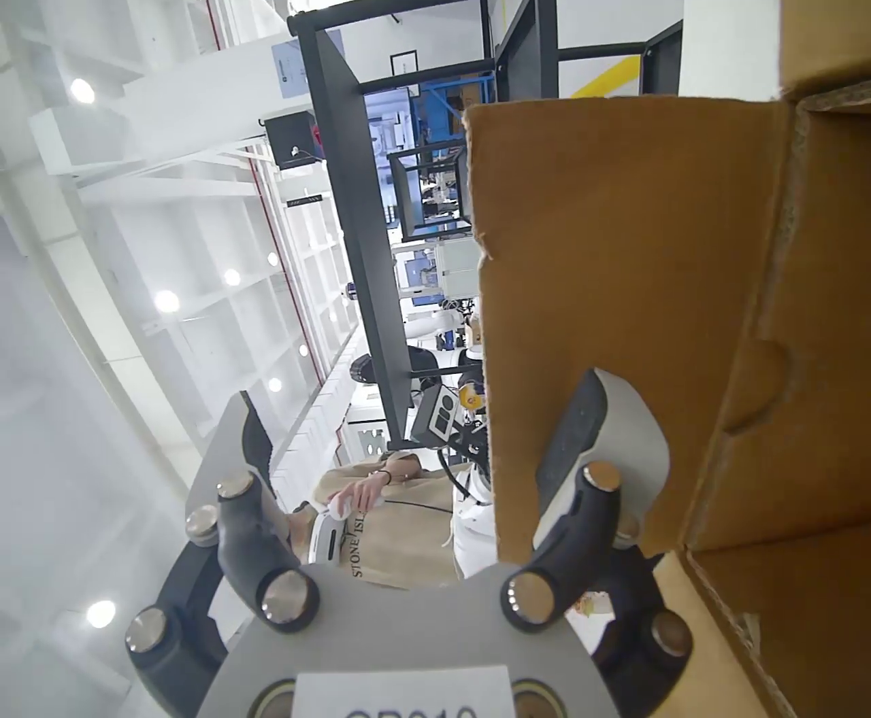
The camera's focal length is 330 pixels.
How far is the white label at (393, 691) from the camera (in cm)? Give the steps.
True size: about 3.3 cm
Opposite edges: (295, 691), (511, 691)
Apparent size = 511 - 295 = 216 px
Depth = focal length * true size / apparent size = 330 * 3.3 / 216 = 5.0 cm
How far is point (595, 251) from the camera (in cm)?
10.9
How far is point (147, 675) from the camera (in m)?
0.057
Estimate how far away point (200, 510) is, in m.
0.078
